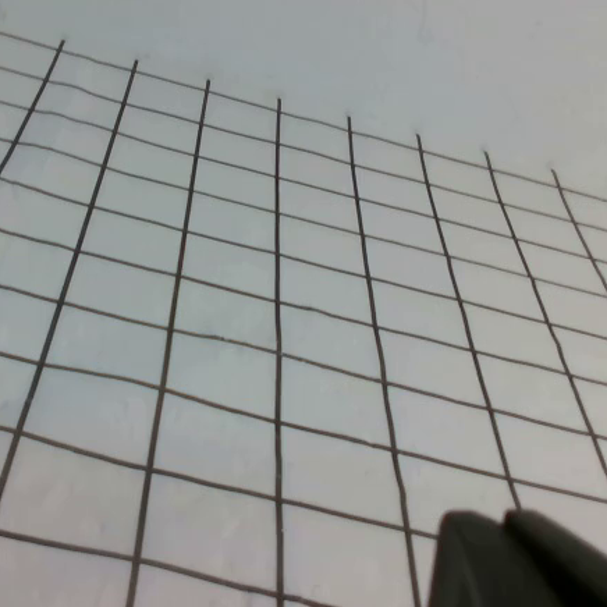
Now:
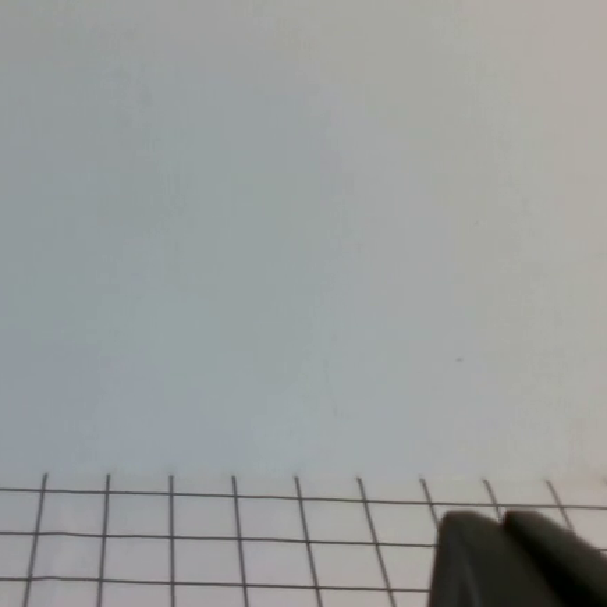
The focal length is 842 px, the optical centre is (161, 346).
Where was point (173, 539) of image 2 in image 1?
[202, 125]
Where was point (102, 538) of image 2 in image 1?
[121, 104]
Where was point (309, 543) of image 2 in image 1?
[356, 165]
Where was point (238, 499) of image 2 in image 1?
[281, 115]
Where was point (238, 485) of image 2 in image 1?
[283, 104]
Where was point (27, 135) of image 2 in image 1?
out of view
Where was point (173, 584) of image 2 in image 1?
[196, 157]
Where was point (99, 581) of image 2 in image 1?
[113, 132]
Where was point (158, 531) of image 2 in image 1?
[186, 115]
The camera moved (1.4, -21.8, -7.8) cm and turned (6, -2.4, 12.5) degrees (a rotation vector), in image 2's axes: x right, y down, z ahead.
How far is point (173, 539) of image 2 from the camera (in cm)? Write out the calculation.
In image 1: (202, 125)
Lens distortion: small
Without the rotation = (202, 125) rotated by (-6, 2.4, -12.5) degrees = (197, 209)
Shift in y = 209 - 539 = -330 px
Pixels from centre = 209 - 346 = -137 px
Depth = (focal length * move down - pixels from centre * move ahead) / shift = (842 * (-21.8) - (-137) * (-7.8)) / (-330) = (-18355.6 - 1068.6) / (-330) = -19424.2 / (-330) = 58.9 cm
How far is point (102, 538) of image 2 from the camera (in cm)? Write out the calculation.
In image 1: (121, 104)
Lens distortion: small
Without the rotation = (121, 104) rotated by (-6, 2.4, -12.5) degrees = (116, 207)
Shift in y = 207 - 538 = -331 px
Pixels from centre = 207 - 346 = -139 px
Depth = (focal length * move down - pixels from centre * move ahead) / shift = (842 * (-21.8) - (-139) * (-7.8)) / (-331) = (-18355.6 - 1084.2) / (-331) = -19439.8 / (-331) = 58.7 cm
